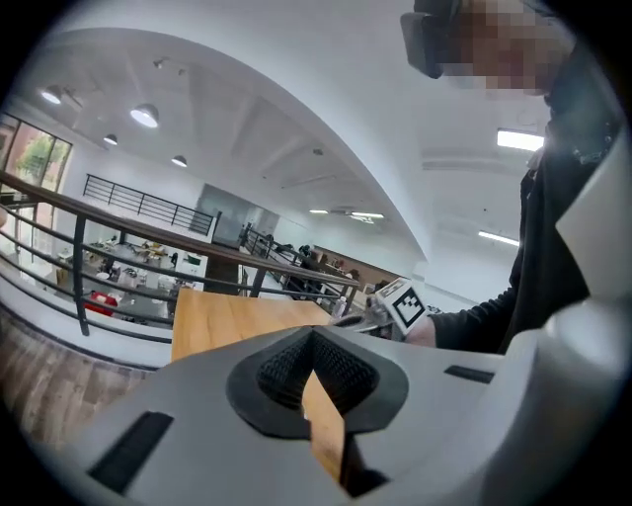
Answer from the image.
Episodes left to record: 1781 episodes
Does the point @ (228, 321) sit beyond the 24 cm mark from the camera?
yes
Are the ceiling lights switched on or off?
The ceiling lights are switched on.
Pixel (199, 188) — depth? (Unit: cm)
Depth: 405 cm.
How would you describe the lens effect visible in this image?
Wide-angle fisheye distortion with dark corners.
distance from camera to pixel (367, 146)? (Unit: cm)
It's about 116 cm away.
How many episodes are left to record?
There are 1781 episodes left to record.
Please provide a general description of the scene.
The photo shows a bright interior with white walls and a curved ceiling, seen from an upper level with a railing overlooking a lower area. A person in dark clothing stands on the right, near a wooden surface. Part of a grey device with black textured parts fills the foreground.
